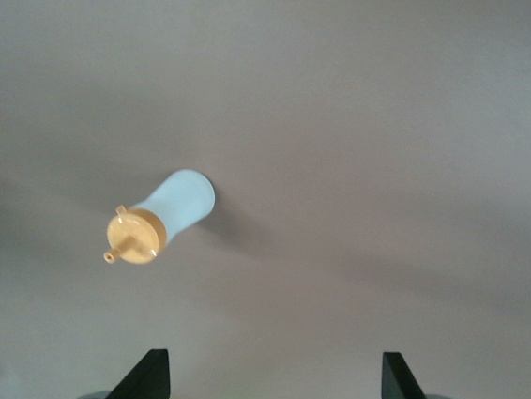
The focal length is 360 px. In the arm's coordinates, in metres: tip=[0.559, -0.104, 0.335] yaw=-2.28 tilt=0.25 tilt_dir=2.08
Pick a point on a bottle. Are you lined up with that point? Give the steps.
Bottle: at (143, 229)
Spot straight below the gripper: (313, 185)
Offset right in the image ≈ -0.156 m
Offset up in the image ≈ -0.007 m
Image right, in the arm's axes = (cos(yaw), sin(yaw)) = (cos(-2.28), sin(-2.28)) = (-0.651, -0.759)
Image up, in the arm's axes = (-sin(yaw), cos(yaw)) = (0.759, -0.651)
Move = offset right · image right + offset up · image up = -0.156 · (-0.651, -0.759) + (-0.007) · (0.759, -0.651) = (0.096, 0.123) m
Target = tip + move = (0.559, -0.104) + (0.096, 0.123) = (0.655, 0.019) m
Distance to move = √(0.096² + 0.123²) = 0.156 m
Lined up (within 0.02 m)? 0.156 ≥ 0.02, so no
